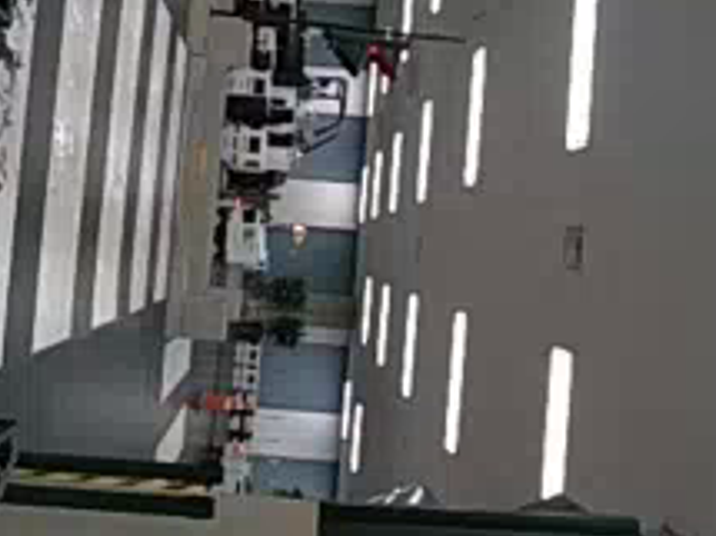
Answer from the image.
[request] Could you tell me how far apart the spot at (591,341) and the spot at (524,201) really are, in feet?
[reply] 4.9 feet
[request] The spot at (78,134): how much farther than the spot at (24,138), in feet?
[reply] 2.2 feet
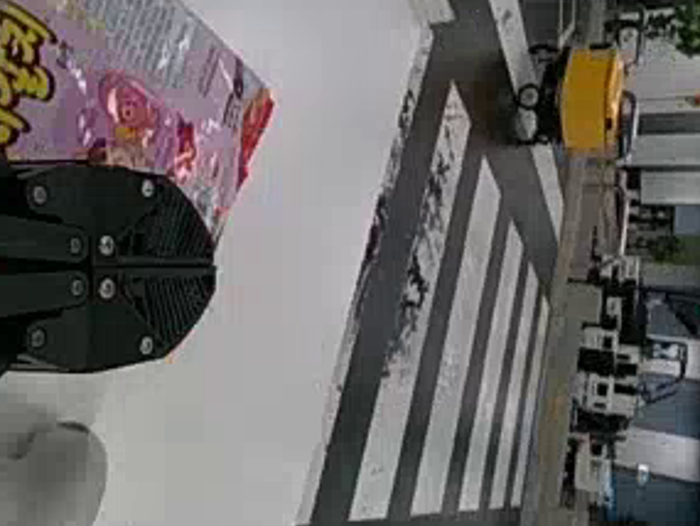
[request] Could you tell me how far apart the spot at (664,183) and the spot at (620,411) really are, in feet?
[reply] 24.3 feet
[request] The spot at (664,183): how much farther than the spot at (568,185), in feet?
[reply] 21.9 feet
